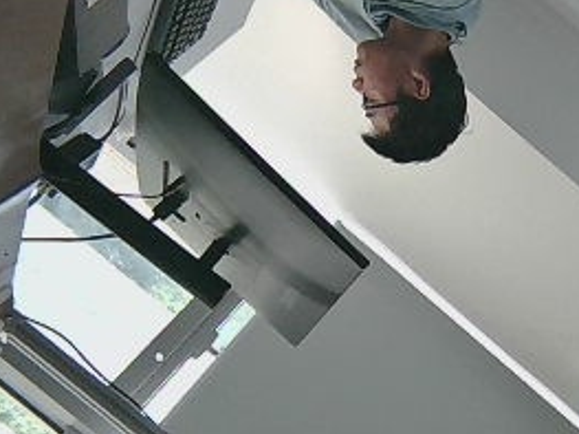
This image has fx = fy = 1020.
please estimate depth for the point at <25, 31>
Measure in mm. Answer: 906 millimetres
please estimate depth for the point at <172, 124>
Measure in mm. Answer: 1156 millimetres
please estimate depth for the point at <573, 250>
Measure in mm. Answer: 2515 millimetres
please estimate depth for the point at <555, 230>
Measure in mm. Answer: 2514 millimetres
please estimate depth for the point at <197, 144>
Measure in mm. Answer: 1148 millimetres
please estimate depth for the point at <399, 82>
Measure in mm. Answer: 1885 millimetres
